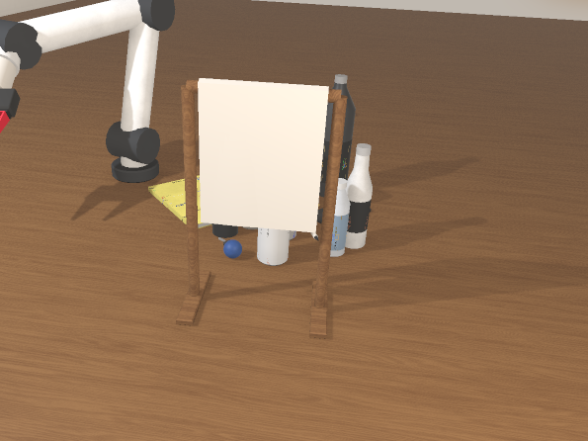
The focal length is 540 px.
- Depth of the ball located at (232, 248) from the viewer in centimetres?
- 111.8 cm
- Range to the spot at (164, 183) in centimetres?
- 142.4 cm
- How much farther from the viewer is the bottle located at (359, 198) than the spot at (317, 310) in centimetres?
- 16.8 cm
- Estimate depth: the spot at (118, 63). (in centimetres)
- 266.7 cm
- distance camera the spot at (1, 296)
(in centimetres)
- 97.9 cm
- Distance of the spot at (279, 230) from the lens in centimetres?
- 108.5 cm
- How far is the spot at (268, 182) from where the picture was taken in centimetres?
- 87.2 cm
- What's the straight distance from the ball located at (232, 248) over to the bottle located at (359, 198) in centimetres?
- 28.7 cm
